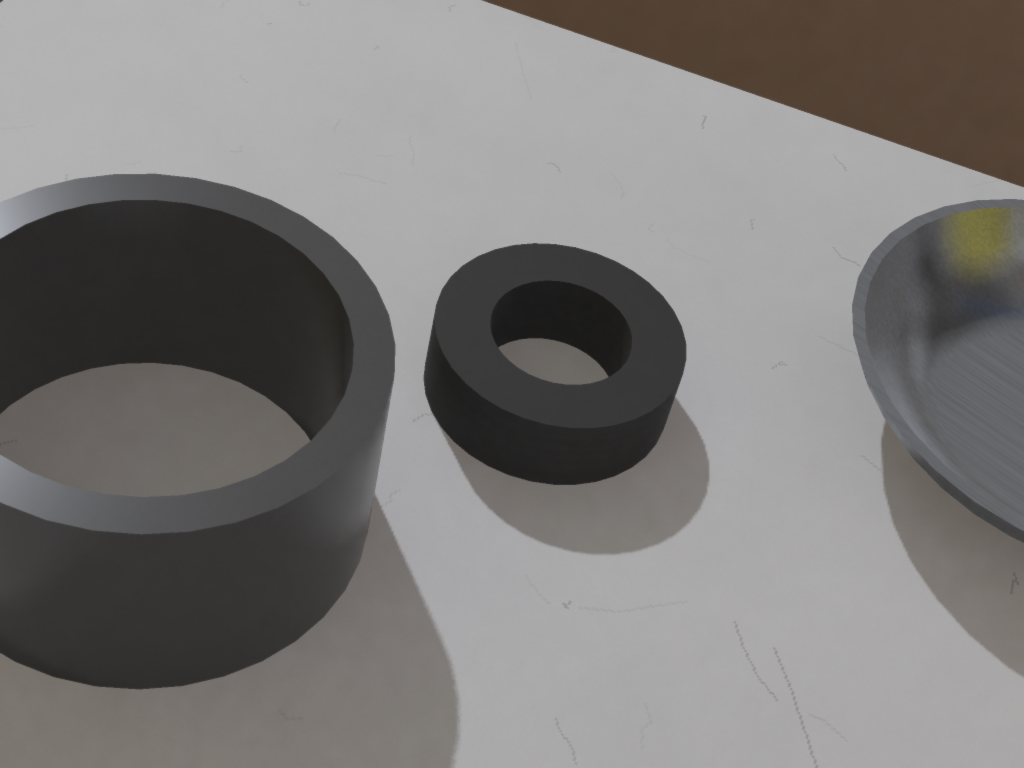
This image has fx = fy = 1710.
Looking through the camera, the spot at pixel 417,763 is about 321 millimeters away.
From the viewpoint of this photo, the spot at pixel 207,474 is 359 millimeters away.
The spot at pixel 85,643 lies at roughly 311 millimeters from the camera.
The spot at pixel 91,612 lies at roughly 304 millimeters from the camera.
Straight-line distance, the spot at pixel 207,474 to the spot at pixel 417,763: 79 millimeters.
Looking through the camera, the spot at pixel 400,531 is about 357 millimeters away.
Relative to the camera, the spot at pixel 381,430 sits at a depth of 320 millimeters.
